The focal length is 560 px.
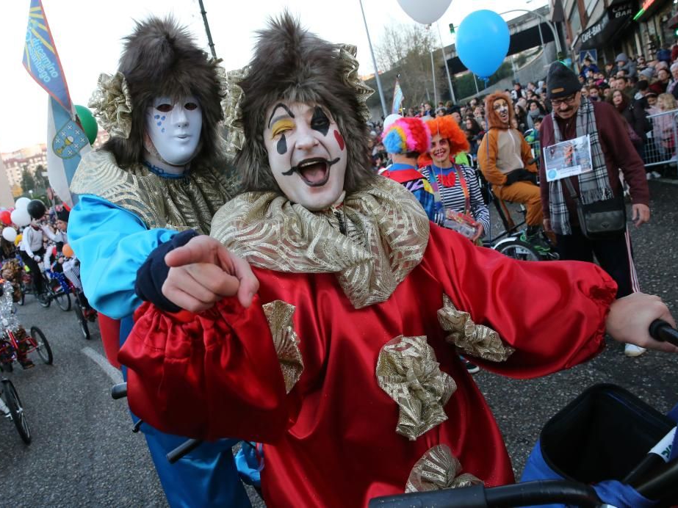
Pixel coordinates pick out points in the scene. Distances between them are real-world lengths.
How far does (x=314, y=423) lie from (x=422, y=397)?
0.97ft

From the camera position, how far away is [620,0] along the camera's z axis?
18.9m

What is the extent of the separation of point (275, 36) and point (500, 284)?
0.98m

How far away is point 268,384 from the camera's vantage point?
1.24 metres

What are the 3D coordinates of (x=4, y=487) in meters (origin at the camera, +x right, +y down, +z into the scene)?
(-2.45, 1.70, 4.09)

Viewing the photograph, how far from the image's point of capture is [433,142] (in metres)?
4.63

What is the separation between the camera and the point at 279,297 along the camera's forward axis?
57.7 inches

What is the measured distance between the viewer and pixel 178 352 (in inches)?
44.5

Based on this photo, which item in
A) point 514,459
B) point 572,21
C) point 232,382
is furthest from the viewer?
point 572,21

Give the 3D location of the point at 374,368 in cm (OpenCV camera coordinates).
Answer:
(9, 31, 148)

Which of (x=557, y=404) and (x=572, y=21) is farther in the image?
(x=572, y=21)

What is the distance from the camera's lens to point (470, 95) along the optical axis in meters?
46.1

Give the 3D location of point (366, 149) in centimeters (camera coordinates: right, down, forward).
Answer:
(9, -34, 181)

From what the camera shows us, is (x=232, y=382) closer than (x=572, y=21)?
Yes

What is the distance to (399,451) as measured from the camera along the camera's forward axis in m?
1.50

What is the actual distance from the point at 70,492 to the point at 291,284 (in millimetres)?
3145

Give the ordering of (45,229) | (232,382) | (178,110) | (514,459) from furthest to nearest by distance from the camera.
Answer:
(45,229)
(514,459)
(178,110)
(232,382)

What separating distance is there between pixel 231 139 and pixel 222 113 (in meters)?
0.50

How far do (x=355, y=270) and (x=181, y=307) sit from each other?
521 millimetres

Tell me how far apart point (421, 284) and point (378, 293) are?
194mm

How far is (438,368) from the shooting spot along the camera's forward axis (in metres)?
1.60

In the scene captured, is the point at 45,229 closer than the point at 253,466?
No

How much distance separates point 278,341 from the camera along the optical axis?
55.1 inches
